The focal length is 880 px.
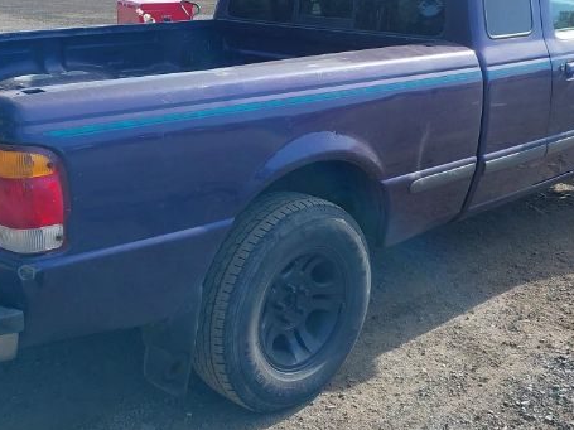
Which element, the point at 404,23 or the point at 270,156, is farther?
the point at 404,23

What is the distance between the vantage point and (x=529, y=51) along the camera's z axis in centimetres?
455

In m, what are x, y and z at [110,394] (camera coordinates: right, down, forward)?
(-0.76, 0.76, 3.82)

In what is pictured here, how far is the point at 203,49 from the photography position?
17.8ft

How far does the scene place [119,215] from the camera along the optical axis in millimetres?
2914

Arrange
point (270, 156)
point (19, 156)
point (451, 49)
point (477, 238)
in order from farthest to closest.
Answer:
point (477, 238)
point (451, 49)
point (270, 156)
point (19, 156)

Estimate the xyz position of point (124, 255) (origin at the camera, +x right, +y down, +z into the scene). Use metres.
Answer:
(-0.55, 0.13, 2.97)

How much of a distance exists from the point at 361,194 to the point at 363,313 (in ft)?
1.75

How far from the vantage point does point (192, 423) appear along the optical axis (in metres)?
3.64

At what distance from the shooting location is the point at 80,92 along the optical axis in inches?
111

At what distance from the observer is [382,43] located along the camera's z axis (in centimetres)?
459

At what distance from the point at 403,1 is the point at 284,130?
1.54 meters

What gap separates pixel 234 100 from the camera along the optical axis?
3166 millimetres

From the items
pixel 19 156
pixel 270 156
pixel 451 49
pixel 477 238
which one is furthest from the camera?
pixel 477 238

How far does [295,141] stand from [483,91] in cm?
129

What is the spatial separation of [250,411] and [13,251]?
128cm

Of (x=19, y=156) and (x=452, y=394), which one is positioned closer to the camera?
(x=19, y=156)

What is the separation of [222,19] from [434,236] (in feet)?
6.39

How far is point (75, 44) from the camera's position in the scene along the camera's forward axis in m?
4.87

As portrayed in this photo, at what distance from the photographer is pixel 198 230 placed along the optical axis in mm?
3163

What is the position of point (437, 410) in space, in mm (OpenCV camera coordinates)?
(624, 810, 3743)

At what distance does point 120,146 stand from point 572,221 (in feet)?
13.6

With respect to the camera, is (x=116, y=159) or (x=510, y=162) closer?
(x=116, y=159)
